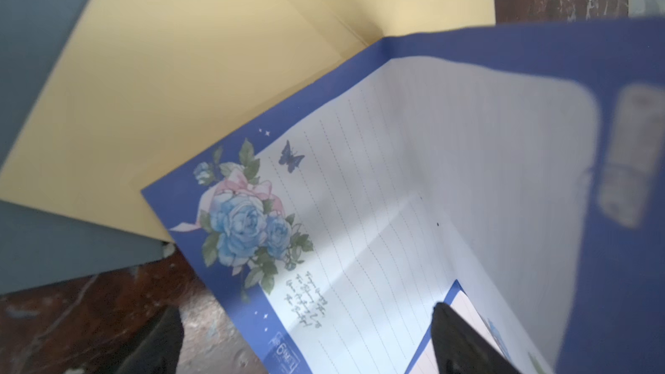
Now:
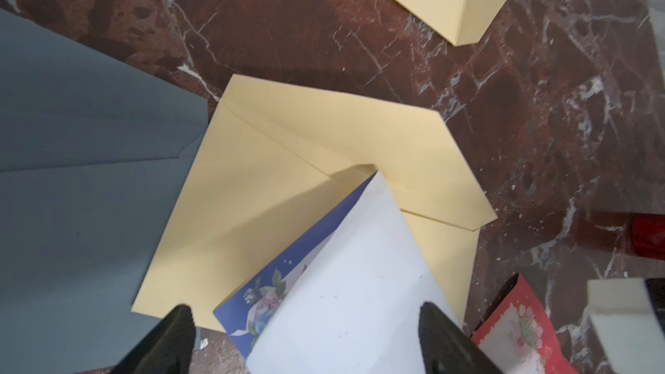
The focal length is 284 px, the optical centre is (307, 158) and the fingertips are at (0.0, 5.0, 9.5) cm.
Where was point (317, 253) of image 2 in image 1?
[309, 130]
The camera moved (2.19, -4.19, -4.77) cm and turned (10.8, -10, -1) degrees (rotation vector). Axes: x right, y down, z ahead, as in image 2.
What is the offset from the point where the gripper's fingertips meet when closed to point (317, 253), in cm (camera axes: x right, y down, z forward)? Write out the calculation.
In image 1: (309, 130)
Lens distortion: small, but non-square pixels can throw off triangulation
Estimated depth ≈ 15.8 cm
Right of the camera ≈ 0.6 cm
Down from the camera ≈ 4.9 cm
From the fingertips = (right, down, depth) − fingertips = (0.6, 4.9, 15.8) − (0.0, 5.0, 9.5) = (0.6, -0.1, 6.3) cm
Is that point where the fingertips would close? no
